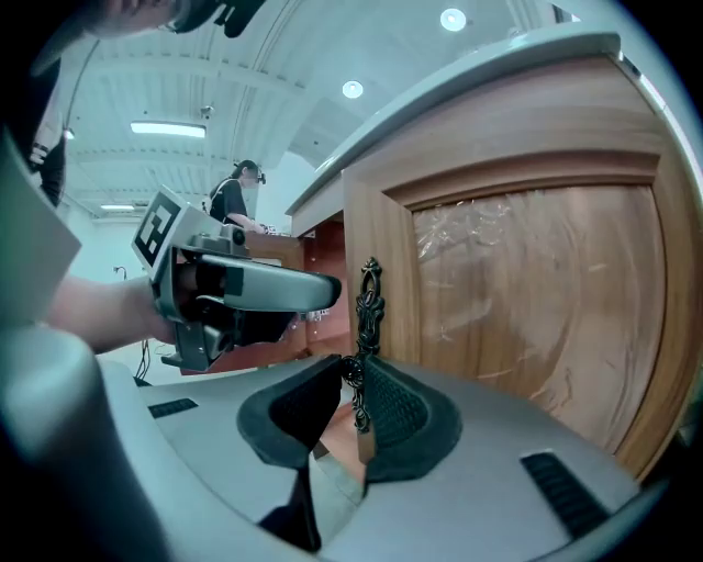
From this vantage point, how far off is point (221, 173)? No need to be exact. About 2635 mm
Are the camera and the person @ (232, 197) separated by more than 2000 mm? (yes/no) No
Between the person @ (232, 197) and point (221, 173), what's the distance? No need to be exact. About 3121 mm
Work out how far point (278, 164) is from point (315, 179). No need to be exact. About 3070 mm
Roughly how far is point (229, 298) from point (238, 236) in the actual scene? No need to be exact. About 84 mm
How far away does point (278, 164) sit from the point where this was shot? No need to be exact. About 2447 mm
